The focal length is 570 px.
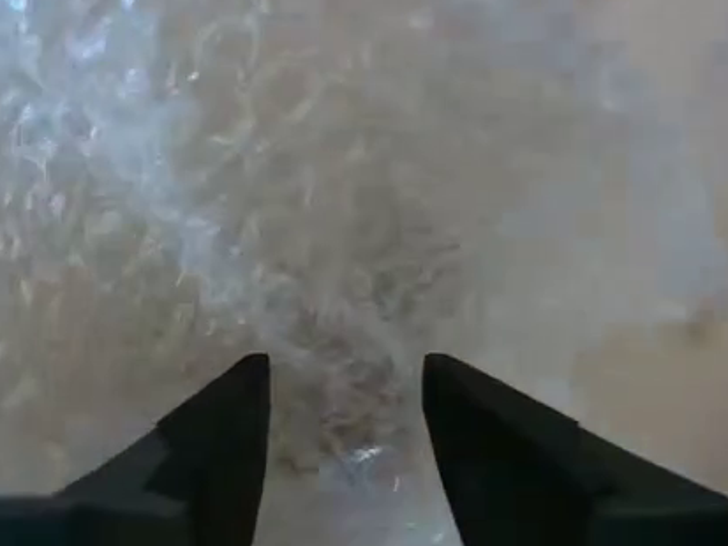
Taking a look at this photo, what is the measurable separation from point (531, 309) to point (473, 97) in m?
0.06

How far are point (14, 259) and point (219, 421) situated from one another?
5.4 cm

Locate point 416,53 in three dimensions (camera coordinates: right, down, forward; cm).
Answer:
(1.2, -5.0, 13.2)

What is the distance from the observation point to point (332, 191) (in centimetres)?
12.5

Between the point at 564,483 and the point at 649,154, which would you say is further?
the point at 649,154

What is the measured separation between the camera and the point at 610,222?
0.548ft

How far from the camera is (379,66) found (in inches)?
5.01

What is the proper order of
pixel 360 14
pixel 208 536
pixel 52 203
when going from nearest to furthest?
pixel 208 536 < pixel 52 203 < pixel 360 14

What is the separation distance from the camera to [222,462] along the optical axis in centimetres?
6.8

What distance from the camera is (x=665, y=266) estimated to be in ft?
0.58

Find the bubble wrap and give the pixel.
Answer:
(334, 395)

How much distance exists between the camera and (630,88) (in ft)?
0.54

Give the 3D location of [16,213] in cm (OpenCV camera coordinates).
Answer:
(-6.2, -1.1, 9.5)

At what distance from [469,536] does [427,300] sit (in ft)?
0.20

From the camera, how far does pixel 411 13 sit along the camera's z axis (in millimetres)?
130

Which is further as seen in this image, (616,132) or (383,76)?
(616,132)

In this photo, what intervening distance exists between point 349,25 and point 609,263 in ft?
0.32

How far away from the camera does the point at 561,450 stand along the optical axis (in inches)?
2.79
